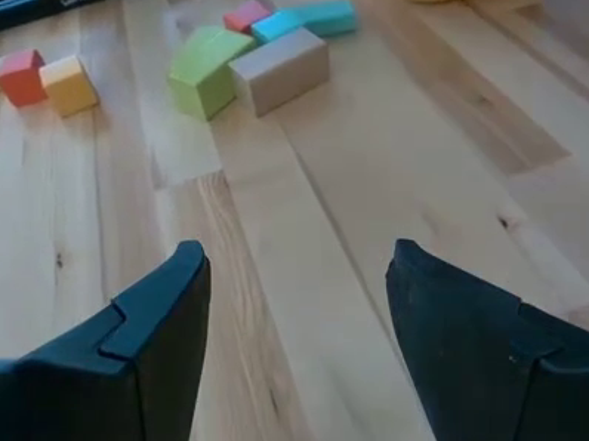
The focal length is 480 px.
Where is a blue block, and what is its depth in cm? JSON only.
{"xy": [283, 22], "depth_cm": 33.8}
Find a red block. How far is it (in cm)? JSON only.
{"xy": [19, 80], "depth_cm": 36.6}
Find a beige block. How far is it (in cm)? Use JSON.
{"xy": [286, 67], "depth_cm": 30.7}
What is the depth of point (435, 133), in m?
0.280
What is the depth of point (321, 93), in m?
0.325
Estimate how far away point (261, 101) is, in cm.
31.2
